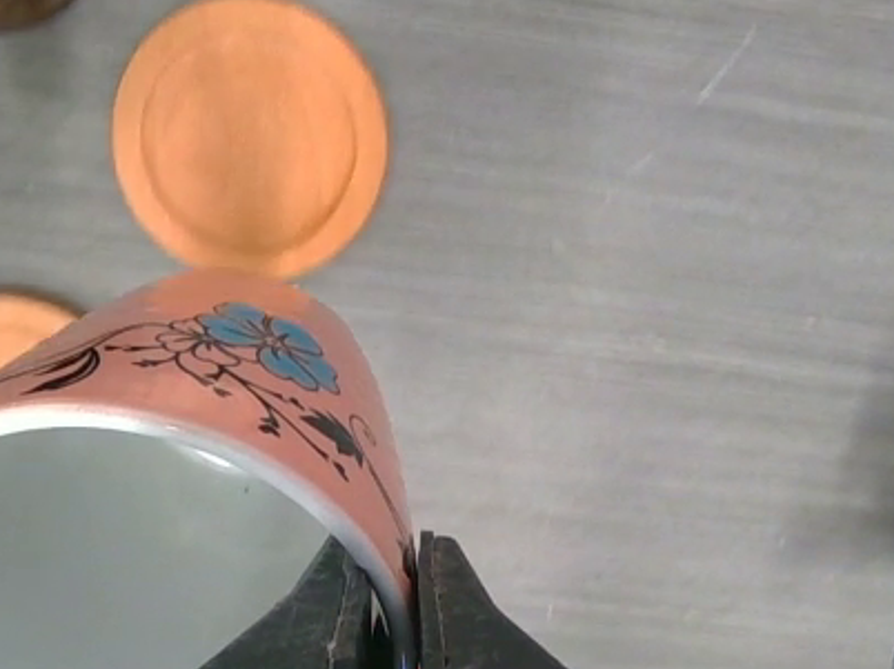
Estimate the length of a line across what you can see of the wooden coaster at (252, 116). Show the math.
Actual size: about 8.8 cm
Edges: (114, 135), (388, 135)
Apparent size = 388 - 114 = 274 px
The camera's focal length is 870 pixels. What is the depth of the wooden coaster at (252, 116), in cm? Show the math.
Depth = focal length * actual size / apparent size = 870 * 8.8 / 274 = 27.9 cm
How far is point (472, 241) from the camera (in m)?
0.304
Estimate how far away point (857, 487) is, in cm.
34.4
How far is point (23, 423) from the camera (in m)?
0.101
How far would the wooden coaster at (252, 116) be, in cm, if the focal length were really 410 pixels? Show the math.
Depth = focal length * actual size / apparent size = 410 * 8.8 / 274 = 13.2 cm
